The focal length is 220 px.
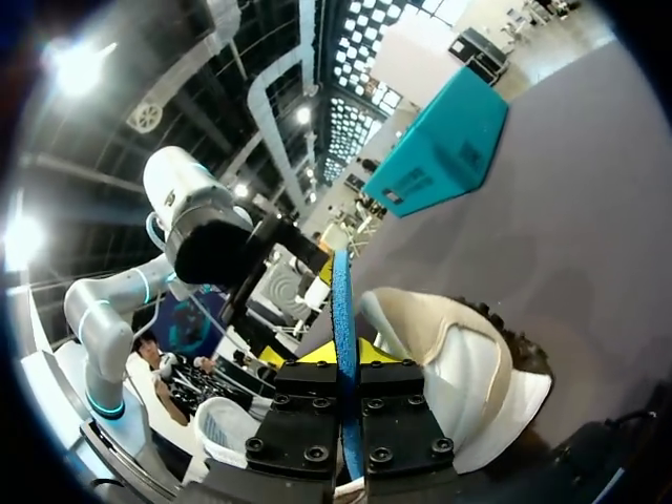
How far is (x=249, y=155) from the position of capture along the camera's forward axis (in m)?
5.98

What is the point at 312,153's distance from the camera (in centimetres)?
733.6

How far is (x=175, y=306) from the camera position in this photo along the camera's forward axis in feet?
4.64

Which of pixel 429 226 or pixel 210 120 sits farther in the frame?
pixel 210 120

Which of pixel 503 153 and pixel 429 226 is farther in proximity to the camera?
pixel 429 226

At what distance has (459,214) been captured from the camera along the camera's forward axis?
12.74 inches

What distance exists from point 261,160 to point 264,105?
6.972 ft

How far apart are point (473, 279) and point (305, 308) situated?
307.3 centimetres

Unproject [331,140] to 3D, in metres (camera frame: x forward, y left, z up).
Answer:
(7.232, 0.711, 4.304)

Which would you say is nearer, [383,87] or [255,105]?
[255,105]

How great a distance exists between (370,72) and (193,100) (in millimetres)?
4747

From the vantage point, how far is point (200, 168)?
229mm

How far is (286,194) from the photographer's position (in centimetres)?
742.7

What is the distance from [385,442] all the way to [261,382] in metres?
3.34

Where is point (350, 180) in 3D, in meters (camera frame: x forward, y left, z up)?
(7.012, 0.020, 2.589)

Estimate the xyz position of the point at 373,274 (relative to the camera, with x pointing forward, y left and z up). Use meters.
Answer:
(0.558, -0.057, -0.041)

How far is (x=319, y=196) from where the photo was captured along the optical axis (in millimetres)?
7481

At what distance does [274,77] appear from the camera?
418.0 cm

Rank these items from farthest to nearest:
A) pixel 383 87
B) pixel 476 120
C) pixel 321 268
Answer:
pixel 383 87 → pixel 476 120 → pixel 321 268

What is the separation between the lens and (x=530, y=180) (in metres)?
0.19

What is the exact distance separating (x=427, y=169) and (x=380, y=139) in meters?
7.22

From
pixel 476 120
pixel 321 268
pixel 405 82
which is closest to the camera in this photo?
pixel 321 268

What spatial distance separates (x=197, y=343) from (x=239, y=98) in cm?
582.6
